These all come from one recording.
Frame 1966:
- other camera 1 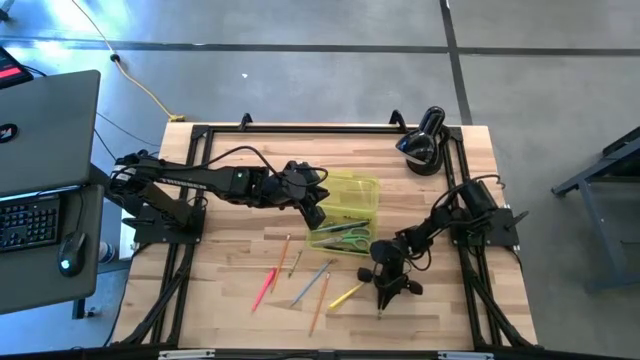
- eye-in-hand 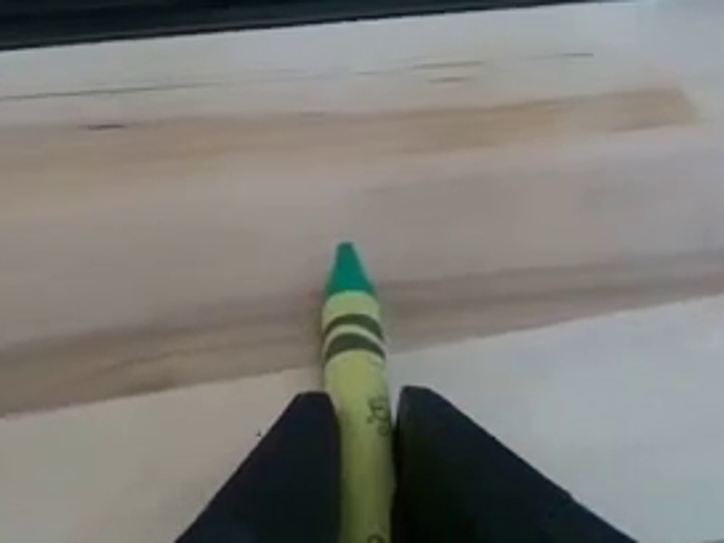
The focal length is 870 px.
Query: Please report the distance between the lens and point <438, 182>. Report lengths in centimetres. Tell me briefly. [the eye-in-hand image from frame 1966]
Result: About 15.7 centimetres.
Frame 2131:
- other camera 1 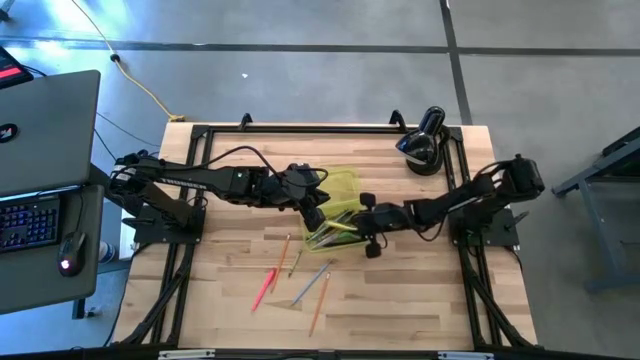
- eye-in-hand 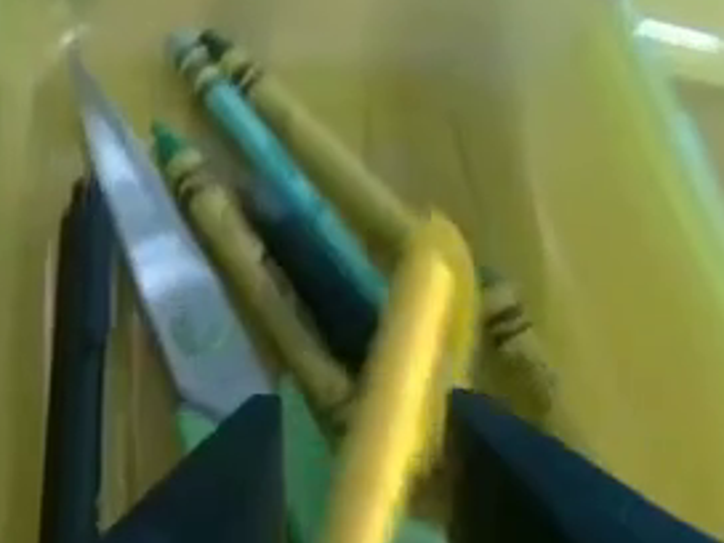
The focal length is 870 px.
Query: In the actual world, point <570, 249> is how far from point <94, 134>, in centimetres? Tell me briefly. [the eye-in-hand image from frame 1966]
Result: Approximately 8.7 centimetres.
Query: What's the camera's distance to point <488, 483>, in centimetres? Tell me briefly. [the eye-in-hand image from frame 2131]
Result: Depth: 8.4 centimetres.
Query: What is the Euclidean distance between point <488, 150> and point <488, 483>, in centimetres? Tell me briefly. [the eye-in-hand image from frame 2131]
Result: Estimated: 15.7 centimetres.
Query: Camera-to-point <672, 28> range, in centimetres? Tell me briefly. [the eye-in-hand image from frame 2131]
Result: Around 28.7 centimetres.
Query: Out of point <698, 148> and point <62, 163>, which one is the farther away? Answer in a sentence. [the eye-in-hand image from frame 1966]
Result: That's point <698, 148>.
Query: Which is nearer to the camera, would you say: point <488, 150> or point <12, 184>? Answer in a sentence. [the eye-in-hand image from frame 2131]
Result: That's point <12, 184>.
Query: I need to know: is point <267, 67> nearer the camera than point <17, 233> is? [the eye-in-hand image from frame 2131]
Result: No.
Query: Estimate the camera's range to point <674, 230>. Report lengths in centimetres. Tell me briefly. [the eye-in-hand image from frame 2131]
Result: Approximately 19.6 centimetres.
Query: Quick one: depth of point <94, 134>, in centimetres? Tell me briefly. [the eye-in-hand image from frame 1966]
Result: Maybe 15.6 centimetres.
